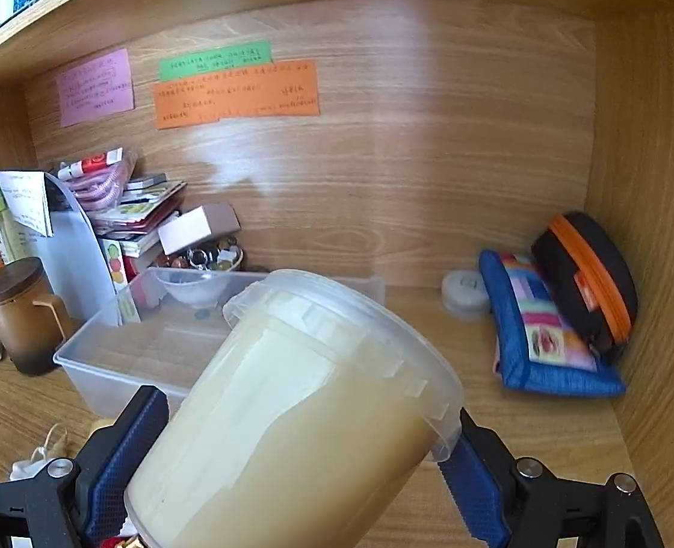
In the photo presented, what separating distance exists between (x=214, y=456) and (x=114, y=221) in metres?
0.375

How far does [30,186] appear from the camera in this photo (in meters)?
0.281

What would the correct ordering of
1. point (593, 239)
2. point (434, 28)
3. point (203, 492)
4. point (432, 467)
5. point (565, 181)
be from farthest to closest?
point (565, 181)
point (434, 28)
point (593, 239)
point (432, 467)
point (203, 492)

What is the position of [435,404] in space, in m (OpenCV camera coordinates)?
(0.023, 0.029, 0.079)

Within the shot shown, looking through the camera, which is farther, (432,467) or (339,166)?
(339,166)

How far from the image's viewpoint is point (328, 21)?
326 mm

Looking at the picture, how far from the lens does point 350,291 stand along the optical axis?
0.269 feet

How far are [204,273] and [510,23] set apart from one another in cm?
41.9

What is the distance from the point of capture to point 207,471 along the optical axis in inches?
2.53

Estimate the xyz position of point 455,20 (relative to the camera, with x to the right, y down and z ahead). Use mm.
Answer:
(130, -260, 306)

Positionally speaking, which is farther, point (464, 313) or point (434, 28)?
point (464, 313)

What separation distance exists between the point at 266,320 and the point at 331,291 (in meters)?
0.016

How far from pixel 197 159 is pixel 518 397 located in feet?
1.452

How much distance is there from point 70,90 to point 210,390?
0.551m

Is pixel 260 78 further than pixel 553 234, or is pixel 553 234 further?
pixel 260 78

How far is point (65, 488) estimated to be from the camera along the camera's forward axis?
53mm

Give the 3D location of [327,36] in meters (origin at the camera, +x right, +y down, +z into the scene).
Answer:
(-0.002, -0.251, 0.336)

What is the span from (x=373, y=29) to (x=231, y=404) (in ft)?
1.260

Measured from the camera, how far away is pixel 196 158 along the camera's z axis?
42.6 cm

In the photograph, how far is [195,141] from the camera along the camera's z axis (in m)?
0.415

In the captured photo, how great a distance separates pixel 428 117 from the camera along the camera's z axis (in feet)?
1.203

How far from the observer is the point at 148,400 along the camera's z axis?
90 millimetres

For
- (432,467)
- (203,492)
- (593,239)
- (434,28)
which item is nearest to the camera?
(203,492)
